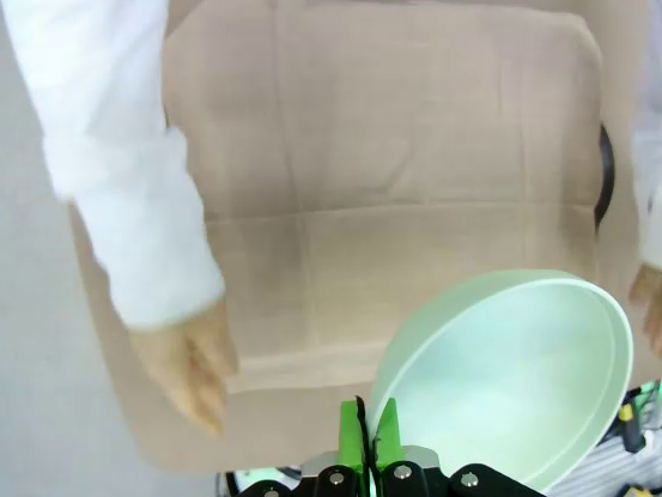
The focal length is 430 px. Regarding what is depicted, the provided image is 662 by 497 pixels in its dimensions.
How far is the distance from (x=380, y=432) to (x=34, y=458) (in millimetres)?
1922

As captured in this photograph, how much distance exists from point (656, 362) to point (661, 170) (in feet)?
1.183

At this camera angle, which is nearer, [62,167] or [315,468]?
[315,468]

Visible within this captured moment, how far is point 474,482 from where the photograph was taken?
90 millimetres

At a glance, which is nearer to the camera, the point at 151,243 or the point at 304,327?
the point at 151,243

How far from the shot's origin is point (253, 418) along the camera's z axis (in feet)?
1.398

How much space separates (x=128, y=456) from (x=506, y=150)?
1612mm

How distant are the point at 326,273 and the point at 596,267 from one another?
0.921 feet

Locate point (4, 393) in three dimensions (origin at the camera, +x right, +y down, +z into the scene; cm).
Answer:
(-125.0, 53.1, 125.5)

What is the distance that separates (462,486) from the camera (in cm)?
8.9

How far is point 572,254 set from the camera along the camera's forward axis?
0.398 meters

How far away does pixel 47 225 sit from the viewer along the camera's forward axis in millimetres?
1126

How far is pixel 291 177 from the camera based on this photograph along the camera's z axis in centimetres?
36.3

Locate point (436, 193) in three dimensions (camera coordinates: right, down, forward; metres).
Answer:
(0.094, -0.050, 0.381)

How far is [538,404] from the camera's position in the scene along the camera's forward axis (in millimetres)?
170

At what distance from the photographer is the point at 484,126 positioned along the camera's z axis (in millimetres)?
369

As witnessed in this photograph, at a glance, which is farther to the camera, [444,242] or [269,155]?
[444,242]
